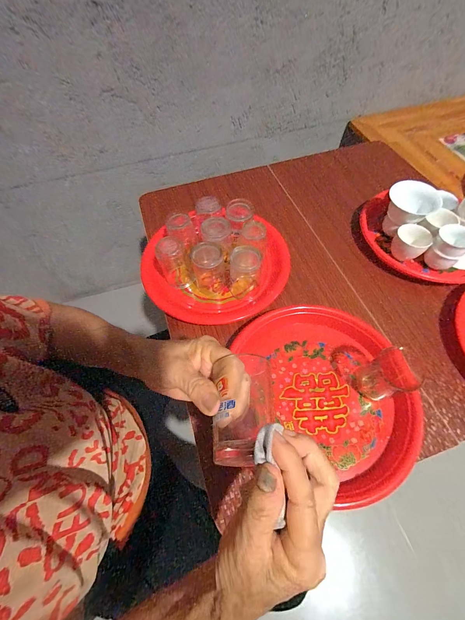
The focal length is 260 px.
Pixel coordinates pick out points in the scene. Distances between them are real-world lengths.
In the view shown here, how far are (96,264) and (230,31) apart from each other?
2.545ft

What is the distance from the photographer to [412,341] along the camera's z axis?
0.42 metres

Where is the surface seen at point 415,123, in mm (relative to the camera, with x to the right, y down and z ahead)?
(554, -564, 803)

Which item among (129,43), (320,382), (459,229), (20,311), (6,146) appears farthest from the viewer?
(6,146)

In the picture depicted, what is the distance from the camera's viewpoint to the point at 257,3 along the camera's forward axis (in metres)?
0.57

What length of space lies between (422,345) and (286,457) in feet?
1.19

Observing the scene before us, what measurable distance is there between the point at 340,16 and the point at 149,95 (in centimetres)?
48.7

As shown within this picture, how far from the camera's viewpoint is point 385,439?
34.4 centimetres

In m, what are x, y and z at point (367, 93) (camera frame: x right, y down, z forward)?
(0.399, -0.637, 0.781)

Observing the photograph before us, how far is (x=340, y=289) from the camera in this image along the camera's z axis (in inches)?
18.97

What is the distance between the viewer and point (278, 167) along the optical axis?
64.1cm

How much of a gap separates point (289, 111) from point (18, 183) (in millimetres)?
771

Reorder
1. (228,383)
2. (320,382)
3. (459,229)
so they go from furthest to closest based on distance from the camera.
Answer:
1. (459,229)
2. (320,382)
3. (228,383)

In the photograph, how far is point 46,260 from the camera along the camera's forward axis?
0.91 meters

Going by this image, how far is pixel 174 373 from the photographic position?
23.0 cm

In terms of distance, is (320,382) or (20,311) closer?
(20,311)

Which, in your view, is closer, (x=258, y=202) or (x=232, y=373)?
(x=232, y=373)

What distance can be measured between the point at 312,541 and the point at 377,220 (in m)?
0.54

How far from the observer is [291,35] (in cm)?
62.4

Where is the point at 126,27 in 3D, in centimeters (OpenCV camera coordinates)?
(-20.9, -56.0, 52.4)

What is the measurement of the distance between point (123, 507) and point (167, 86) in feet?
2.76

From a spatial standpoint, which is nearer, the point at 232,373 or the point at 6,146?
the point at 232,373

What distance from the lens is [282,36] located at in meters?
0.62
